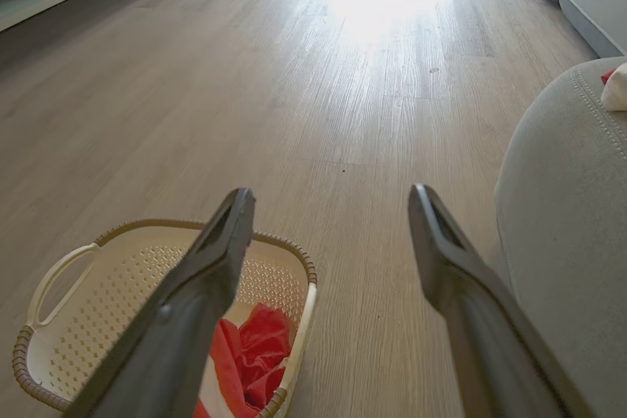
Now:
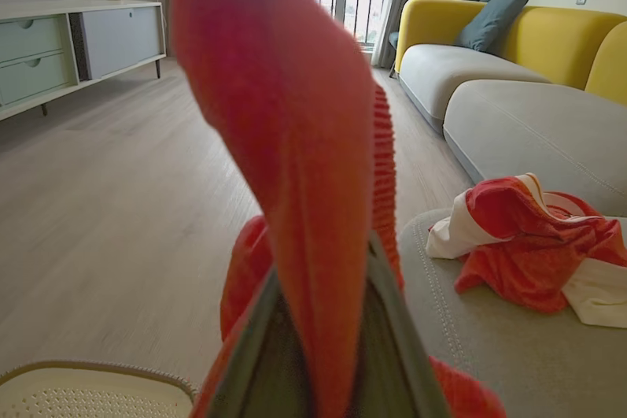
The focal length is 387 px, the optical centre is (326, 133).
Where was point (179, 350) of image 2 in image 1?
[277, 216]
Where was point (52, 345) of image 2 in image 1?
[155, 207]
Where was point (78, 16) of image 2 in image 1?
out of view
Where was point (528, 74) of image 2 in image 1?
out of view
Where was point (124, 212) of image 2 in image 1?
[207, 85]
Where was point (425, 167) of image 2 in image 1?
[532, 37]
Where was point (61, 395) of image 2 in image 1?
[169, 253]
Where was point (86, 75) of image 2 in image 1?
out of view
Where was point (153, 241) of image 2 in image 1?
[239, 112]
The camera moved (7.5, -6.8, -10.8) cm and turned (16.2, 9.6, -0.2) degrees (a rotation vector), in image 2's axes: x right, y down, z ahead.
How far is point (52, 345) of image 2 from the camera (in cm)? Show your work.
Same point in image 1: (155, 207)
Lens distortion: too large to triangulate
Estimated depth ≈ 72.5 cm
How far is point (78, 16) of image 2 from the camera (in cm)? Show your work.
Same point in image 1: out of view, so can't triangulate
Estimated depth ≈ 174.7 cm
